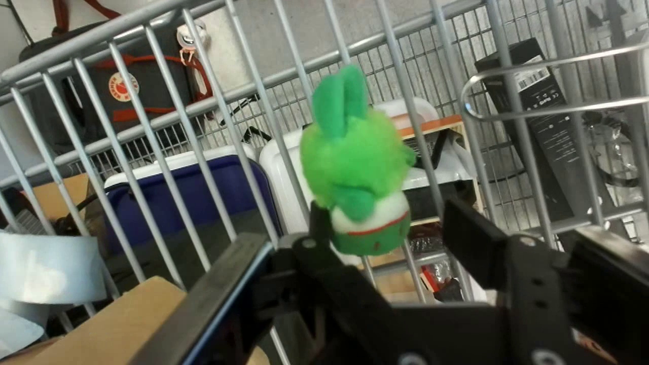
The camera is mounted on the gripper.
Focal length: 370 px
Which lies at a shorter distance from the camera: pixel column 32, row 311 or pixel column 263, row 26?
Pixel column 32, row 311.
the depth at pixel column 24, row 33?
946 mm.
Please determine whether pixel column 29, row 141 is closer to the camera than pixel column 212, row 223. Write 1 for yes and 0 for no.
0
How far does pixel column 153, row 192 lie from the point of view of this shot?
632 mm.
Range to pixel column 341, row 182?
159 mm.
